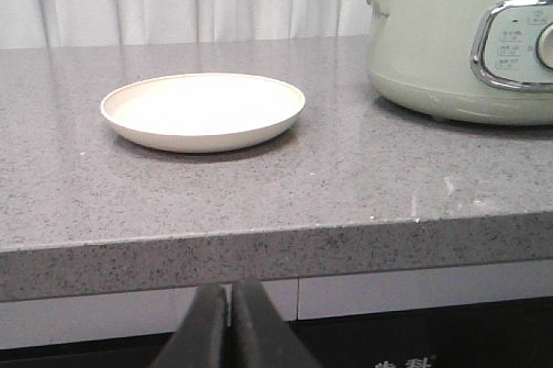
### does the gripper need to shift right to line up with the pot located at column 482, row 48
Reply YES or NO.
YES

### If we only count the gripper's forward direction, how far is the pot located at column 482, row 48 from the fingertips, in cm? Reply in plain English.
Looking down the gripper's axis, the fingertips are behind the pot located at column 482, row 48 by 35.8 cm.

